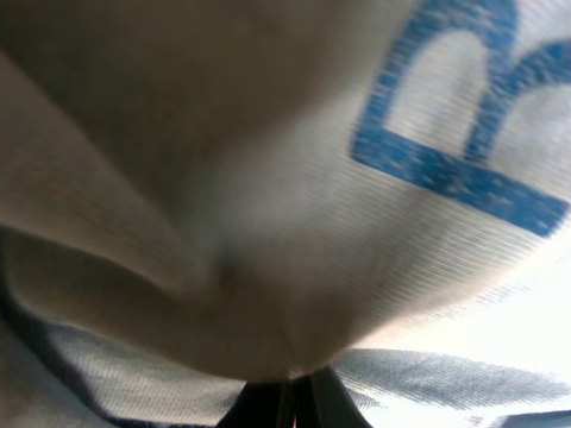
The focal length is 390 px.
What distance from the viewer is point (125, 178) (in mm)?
76

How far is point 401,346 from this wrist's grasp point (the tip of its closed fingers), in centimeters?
2.9

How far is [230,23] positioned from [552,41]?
0.183 ft

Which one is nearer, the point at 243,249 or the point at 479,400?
the point at 243,249

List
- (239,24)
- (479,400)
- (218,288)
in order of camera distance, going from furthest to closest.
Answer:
(479,400)
(218,288)
(239,24)

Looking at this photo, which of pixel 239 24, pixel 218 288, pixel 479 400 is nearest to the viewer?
pixel 239 24

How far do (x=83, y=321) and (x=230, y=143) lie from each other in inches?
2.06

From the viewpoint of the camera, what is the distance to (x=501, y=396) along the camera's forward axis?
0.11 metres

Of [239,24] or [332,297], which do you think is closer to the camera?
[239,24]

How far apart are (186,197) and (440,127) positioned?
0.05 meters

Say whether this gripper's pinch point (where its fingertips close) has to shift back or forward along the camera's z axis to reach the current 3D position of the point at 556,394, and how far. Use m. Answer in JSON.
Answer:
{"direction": "forward", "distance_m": 0.021}

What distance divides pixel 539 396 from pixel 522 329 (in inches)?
1.37

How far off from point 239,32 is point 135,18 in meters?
0.02

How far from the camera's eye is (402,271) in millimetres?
83

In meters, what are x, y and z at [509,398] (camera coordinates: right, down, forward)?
(0.068, 0.056, 0.113)

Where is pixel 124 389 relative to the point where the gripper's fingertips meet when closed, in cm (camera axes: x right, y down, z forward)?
(-4.3, 1.1, 0.3)

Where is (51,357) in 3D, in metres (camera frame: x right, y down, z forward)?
(-0.056, 0.034, 0.093)

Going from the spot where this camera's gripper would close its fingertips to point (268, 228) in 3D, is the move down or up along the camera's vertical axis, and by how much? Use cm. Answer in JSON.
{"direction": "up", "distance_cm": 3.1}

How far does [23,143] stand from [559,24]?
0.313 ft

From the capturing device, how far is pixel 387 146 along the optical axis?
0.244 feet

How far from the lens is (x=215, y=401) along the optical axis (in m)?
0.10

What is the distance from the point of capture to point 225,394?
0.10 metres

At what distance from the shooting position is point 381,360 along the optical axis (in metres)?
0.10

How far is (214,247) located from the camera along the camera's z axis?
0.271ft

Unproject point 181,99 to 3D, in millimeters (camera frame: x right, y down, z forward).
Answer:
(-18, -20, 69)

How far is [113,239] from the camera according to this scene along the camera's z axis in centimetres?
7.7

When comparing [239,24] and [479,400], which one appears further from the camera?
[479,400]
